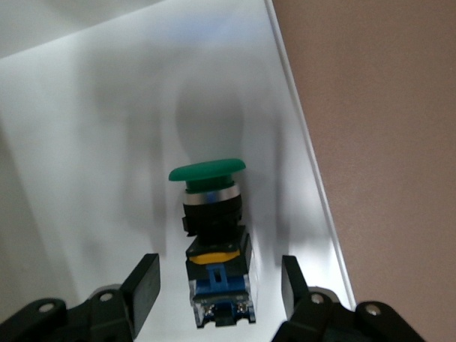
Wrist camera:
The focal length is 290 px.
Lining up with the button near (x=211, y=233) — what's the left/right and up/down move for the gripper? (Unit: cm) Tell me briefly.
Shift 0.4 centimeters to the left and 2.8 centimeters up.
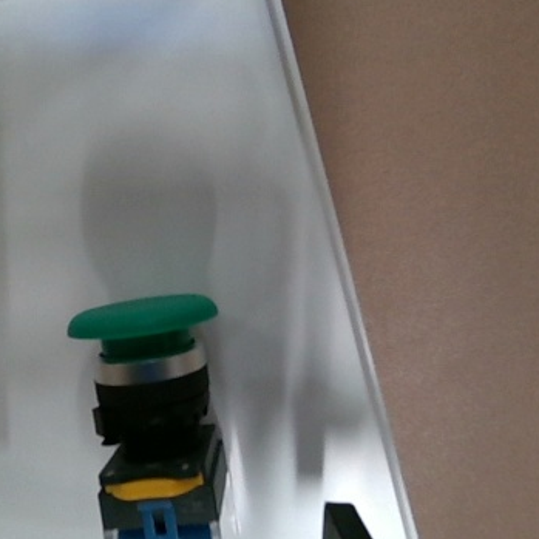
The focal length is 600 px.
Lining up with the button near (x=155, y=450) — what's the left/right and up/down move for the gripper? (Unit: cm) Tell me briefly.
Shift 0.1 centimeters to the right and 2.3 centimeters up.
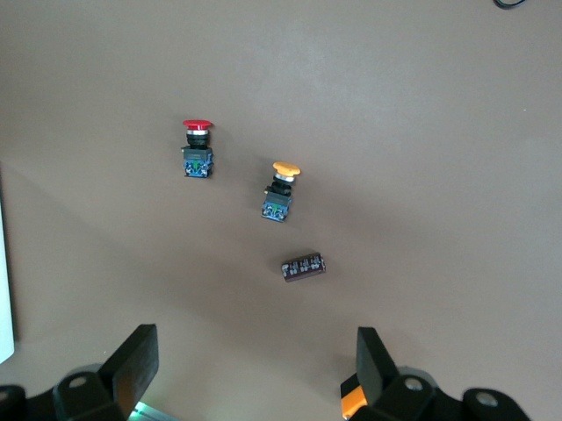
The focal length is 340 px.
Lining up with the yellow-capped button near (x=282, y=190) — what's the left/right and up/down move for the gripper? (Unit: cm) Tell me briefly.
Shift 1.3 centimeters to the right and 5.3 centimeters up.
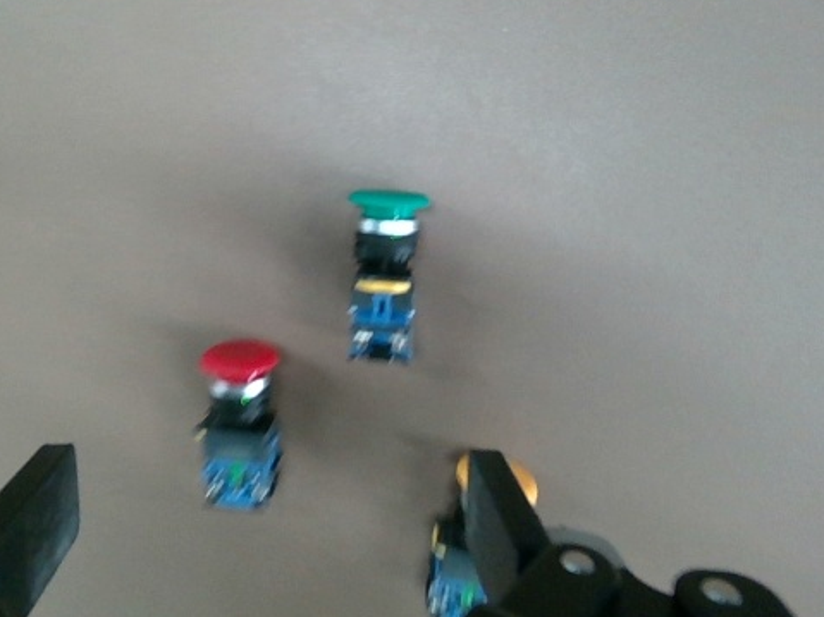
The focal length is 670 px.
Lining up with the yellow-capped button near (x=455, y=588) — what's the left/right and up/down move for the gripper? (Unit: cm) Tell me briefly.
Shift 7.6 centimeters to the right and 13.4 centimeters down.
